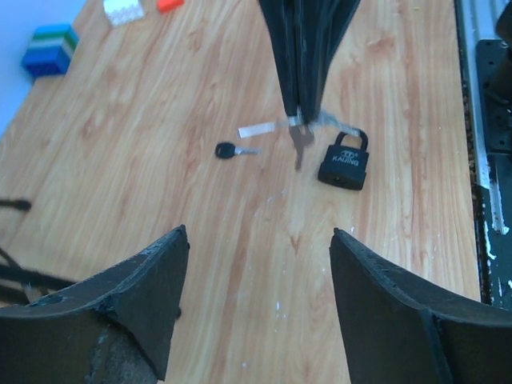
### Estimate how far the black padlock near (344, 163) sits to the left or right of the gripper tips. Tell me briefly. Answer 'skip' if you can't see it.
About 10.2 cm right.

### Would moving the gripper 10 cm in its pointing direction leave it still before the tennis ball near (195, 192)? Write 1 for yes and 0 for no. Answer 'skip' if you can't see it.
skip

